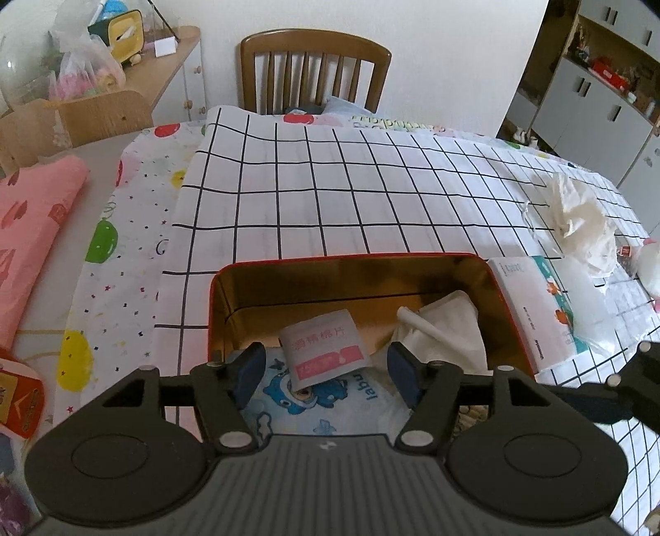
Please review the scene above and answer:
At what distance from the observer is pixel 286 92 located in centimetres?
88.1

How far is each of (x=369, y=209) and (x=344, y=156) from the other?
91 millimetres

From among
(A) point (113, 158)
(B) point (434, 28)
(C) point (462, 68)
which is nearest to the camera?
(A) point (113, 158)

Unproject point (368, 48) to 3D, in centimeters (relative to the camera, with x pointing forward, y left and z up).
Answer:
(71.6, -12.3, 65.9)

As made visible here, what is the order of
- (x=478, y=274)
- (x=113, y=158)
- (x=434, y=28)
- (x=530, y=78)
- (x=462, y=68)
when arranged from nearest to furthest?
1. (x=478, y=274)
2. (x=113, y=158)
3. (x=434, y=28)
4. (x=462, y=68)
5. (x=530, y=78)

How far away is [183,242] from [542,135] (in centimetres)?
286.7

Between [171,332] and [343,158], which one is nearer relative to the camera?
[171,332]

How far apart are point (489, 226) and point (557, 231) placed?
12.3 centimetres

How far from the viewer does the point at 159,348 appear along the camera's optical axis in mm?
195

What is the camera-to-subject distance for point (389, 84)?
3.165ft

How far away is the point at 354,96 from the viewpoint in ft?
2.856

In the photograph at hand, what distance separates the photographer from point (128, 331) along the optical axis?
0.654ft

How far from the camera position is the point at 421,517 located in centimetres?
3.8

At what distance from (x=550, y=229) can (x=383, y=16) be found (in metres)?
0.892

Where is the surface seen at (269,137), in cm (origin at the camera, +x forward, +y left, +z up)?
(34.7, 6.9, 16.8)

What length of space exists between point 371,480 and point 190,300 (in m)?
0.206

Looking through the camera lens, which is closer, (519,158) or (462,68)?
(519,158)

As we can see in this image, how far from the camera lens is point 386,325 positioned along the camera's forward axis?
0.224 meters

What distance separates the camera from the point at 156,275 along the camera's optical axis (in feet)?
0.754

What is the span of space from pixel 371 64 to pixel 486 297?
35.08 inches

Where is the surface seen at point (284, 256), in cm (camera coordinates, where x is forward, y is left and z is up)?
(25.5, 3.5, 1.6)

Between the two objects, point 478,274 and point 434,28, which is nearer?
point 478,274

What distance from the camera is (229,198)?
0.929 feet
